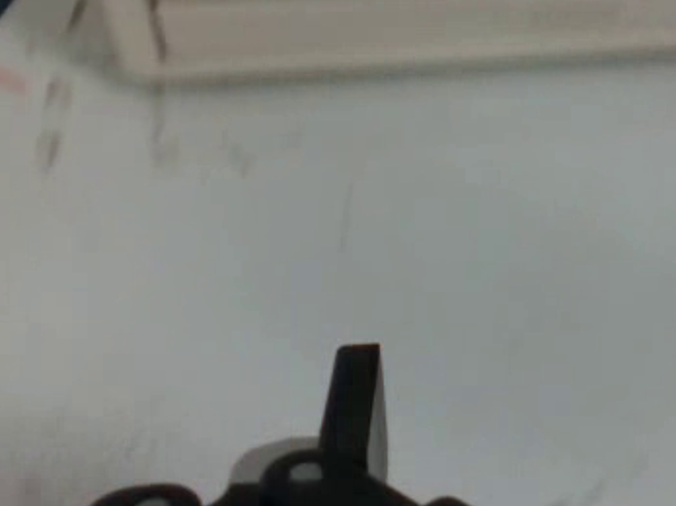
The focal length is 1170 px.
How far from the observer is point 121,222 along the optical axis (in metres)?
0.555

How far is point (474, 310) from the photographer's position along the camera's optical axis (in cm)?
53.2

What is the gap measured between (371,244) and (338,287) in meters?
0.030

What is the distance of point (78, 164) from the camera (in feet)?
1.871

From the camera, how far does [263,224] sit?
0.561 metres

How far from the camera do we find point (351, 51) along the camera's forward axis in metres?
0.575

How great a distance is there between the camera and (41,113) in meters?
0.585

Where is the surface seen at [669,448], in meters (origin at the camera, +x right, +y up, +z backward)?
(0.141, -0.084, -0.497)

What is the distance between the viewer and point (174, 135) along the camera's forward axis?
57.8 cm

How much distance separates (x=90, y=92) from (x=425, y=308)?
0.200 meters

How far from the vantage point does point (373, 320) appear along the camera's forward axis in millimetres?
530

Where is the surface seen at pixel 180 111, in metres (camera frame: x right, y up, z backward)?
(-0.077, 0.069, -0.585)

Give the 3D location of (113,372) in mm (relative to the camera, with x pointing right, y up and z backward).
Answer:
(-95, -51, -518)

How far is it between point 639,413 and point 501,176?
0.137 metres

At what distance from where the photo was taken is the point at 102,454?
0.499 m

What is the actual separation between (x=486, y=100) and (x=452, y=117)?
0.067ft

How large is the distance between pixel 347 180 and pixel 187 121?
83 mm

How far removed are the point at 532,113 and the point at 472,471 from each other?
0.630 ft
